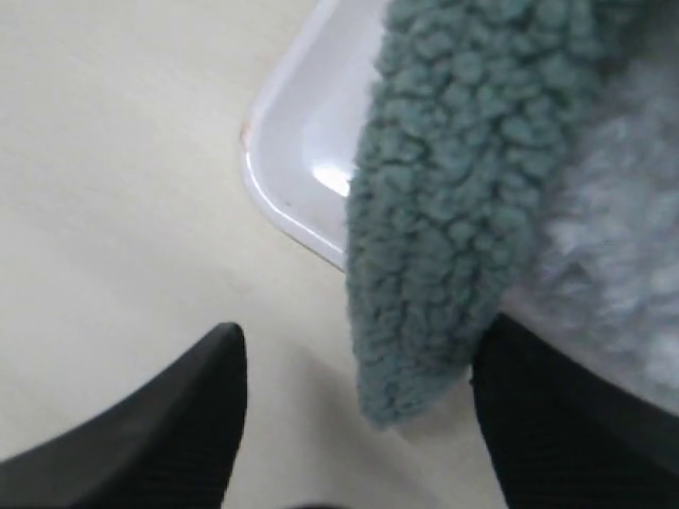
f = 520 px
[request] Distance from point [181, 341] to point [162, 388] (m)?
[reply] roughly 0.093 meters
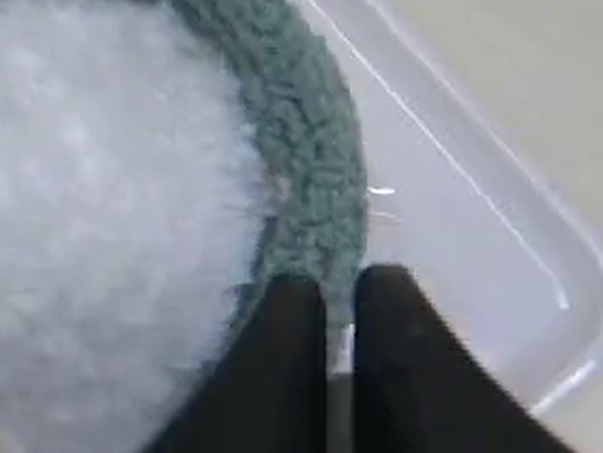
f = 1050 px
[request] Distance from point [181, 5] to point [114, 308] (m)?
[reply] roughly 0.058 meters
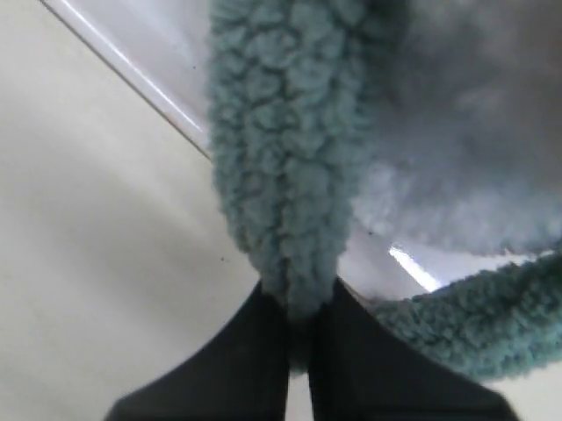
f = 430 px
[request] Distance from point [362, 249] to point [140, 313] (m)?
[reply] roughly 0.089 meters
